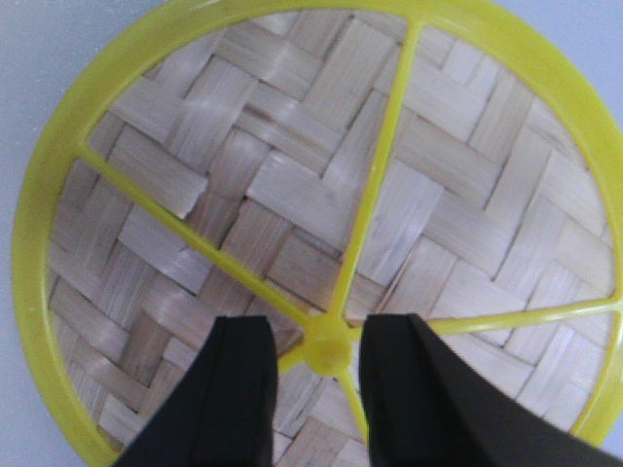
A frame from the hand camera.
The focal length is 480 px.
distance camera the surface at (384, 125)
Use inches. 5.7
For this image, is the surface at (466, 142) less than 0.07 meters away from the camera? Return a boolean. False
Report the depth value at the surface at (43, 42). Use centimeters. 17.2
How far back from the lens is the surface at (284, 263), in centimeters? 14.4
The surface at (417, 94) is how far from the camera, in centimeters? 14.5
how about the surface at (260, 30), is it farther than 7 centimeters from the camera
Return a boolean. True
